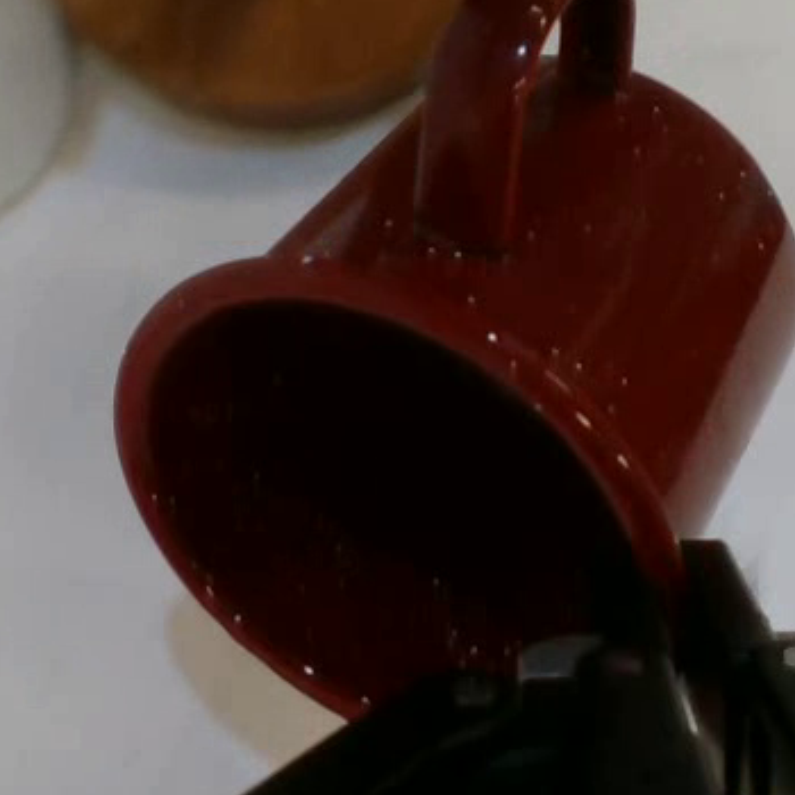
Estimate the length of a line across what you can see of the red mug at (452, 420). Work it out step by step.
Real span: about 11.0 cm
Opposite edges: (240, 640), (730, 134)
Span in the image = sqrt((730 - 240)^2 + (640 - 134)^2) = 704 px
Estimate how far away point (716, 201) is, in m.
0.202
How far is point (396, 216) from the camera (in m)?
0.174
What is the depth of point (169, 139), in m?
0.402
